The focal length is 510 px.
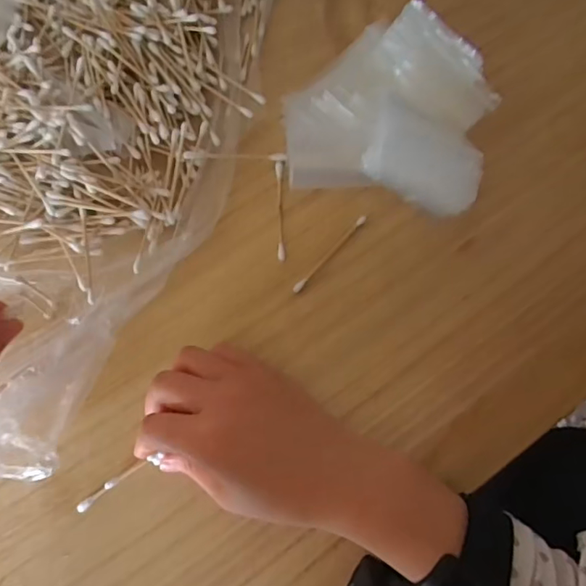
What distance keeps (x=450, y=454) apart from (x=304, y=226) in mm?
176

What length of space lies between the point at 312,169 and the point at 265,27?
0.407 ft

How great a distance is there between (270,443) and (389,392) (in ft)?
0.341

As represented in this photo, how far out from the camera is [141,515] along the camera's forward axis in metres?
0.317

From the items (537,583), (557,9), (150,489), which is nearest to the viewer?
(537,583)

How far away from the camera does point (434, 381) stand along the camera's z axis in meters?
0.332

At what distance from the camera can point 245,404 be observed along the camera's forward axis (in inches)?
10.49

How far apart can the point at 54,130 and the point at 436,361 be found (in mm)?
298

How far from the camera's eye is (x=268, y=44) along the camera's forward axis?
38.7cm

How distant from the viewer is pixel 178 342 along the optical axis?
0.340 meters

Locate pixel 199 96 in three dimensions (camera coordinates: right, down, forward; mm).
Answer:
(-67, -142, 368)

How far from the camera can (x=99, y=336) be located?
12.91 inches

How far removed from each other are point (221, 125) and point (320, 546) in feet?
0.946

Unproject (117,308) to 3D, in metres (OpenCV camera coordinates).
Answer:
(-0.115, 0.010, 0.333)

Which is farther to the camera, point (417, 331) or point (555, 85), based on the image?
point (555, 85)

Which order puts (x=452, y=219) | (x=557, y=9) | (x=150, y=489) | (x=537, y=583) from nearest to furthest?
(x=537, y=583)
(x=150, y=489)
(x=452, y=219)
(x=557, y=9)

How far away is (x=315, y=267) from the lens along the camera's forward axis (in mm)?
348

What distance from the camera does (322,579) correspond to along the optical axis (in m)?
0.307

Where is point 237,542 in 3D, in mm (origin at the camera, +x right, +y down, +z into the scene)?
(-34, 151, 310)

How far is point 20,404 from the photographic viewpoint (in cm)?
30.7

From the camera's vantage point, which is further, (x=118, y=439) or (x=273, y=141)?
(x=273, y=141)

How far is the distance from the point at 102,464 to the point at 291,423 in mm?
142

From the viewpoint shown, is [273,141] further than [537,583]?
Yes
